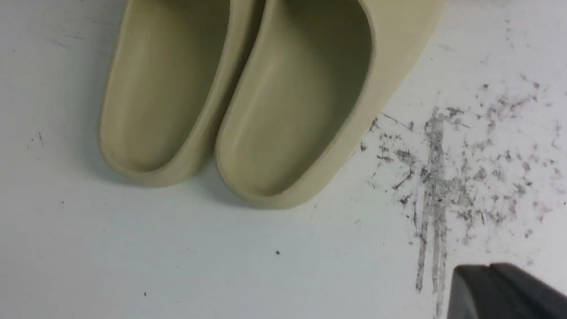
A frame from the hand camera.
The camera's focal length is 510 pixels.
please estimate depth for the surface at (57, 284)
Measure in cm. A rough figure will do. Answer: 42 centimeters.
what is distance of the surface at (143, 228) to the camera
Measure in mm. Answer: 409 millimeters.
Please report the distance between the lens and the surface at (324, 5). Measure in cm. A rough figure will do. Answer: 37 centimeters.
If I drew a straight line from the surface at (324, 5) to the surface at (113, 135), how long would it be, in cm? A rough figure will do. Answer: 18 centimeters.
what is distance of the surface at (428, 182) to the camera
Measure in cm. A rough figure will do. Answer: 36 centimeters.
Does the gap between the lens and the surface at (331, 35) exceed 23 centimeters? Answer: Yes.
